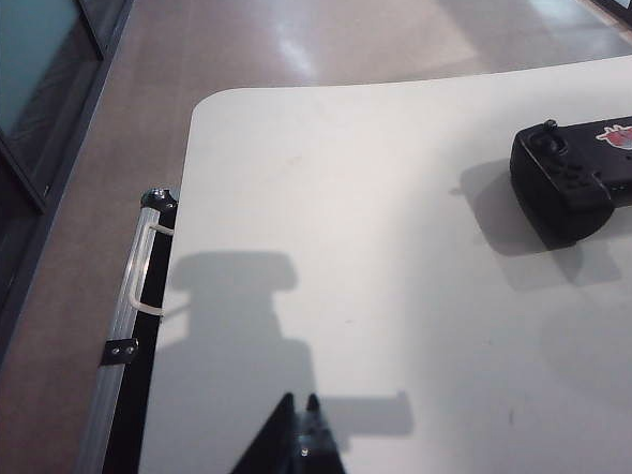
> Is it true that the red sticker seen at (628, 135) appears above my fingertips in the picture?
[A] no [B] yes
B
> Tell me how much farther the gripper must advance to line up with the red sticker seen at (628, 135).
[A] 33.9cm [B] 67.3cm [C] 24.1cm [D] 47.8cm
A
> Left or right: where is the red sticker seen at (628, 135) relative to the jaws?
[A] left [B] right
B
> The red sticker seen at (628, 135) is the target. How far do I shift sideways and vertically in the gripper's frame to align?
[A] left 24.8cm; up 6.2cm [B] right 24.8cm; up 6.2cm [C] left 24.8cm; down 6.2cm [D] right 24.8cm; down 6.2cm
D
